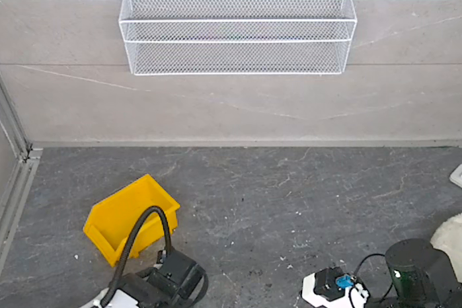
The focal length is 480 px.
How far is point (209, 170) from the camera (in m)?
1.192
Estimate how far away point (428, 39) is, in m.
1.047
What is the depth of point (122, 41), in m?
0.898
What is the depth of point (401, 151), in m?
1.227
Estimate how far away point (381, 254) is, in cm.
60.0
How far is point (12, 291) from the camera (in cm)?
97.7
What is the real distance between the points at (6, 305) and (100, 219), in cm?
24.7
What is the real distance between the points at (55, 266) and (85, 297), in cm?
10.7
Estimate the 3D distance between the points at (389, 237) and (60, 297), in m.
0.707
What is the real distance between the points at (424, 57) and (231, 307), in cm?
69.7
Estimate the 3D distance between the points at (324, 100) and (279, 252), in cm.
39.5
